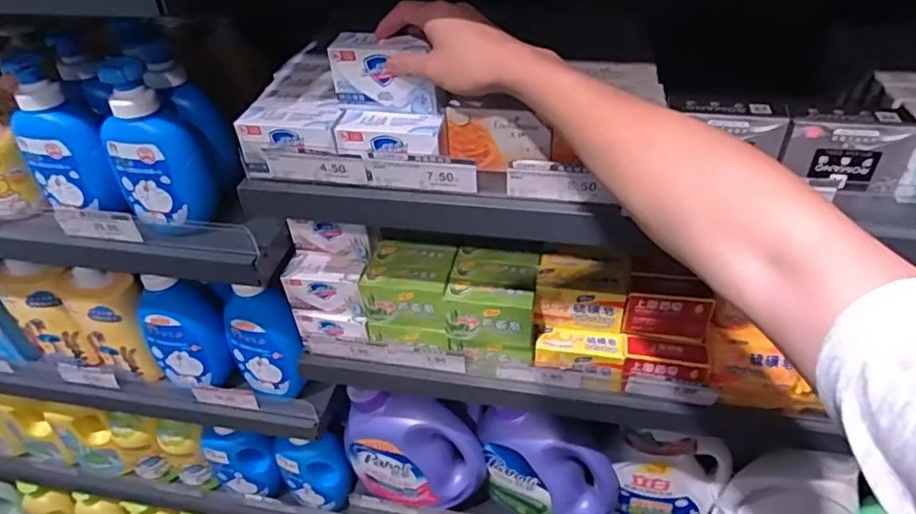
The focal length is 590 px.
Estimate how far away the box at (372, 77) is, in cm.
54.5
